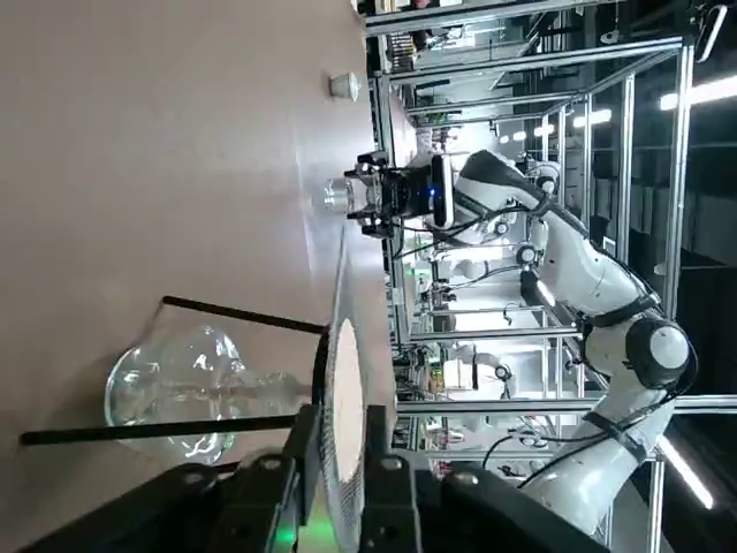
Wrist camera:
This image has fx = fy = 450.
Which object, point (90, 247) or point (189, 317), has more distance to the camera? Answer in a sentence.
Point (189, 317) lies farther out.
Distance from camera to point (673, 262): does it exceed 34 inches? (Y/N)
Y
What's the z-distance of point (370, 442) from the camera, in inches? Tell me briefly.
Somewhere near 4.7 inches.
Is it the case that point (349, 63) lies farther from the camera than point (704, 47)? (Y/N)
N
I want to know how far point (223, 384) is from the camera. I need it in inches. Tell me briefly.
Roughly 9.6 inches.
